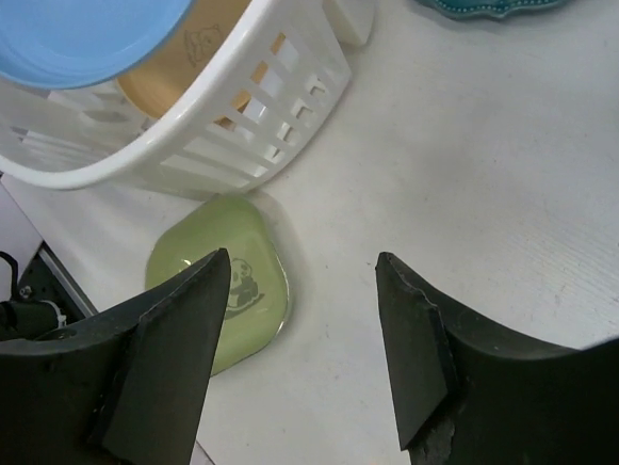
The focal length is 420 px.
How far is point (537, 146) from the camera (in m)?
0.30
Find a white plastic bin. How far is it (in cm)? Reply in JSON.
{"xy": [247, 150], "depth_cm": 32.9}
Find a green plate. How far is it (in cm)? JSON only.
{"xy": [228, 222], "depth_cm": 39.6}
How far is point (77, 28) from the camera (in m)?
0.29
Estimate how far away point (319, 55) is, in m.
0.33
